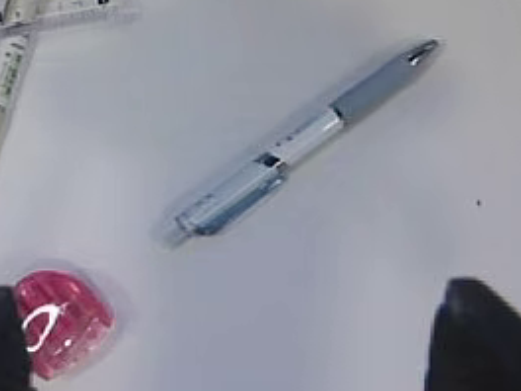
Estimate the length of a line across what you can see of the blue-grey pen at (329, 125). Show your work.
Actual size ≈ 14.8 cm
Edge pixels: (171, 244), (441, 42)
Apparent size = √((441 - 171)² + (244 - 42)²) = 337 px
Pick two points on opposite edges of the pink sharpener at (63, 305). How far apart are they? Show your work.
Actual size ≈ 4.1 cm
Edge pixels: (54, 271), (79, 366)
Apparent size = √((79 - 54)² + (366 - 271)²) = 98 px
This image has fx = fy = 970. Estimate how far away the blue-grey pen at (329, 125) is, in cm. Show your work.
Distance from the camera = focal length × actual size / apparent size = 970 × 14.8 / 337 = 42.6 cm
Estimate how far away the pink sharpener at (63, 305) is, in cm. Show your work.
Distance from the camera = focal length × actual size / apparent size = 970 × 4.1 / 98 = 40.6 cm
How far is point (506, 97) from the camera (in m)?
0.423
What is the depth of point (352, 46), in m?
0.436
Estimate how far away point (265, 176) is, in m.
0.414
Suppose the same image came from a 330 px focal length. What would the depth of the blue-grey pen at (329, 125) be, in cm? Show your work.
Distance from the camera = focal length × actual size / apparent size = 330 × 14.8 / 337 = 14.5 cm
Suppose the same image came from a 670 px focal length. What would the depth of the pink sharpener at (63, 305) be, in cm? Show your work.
Distance from the camera = focal length × actual size / apparent size = 670 × 4.1 / 98 = 28.0 cm
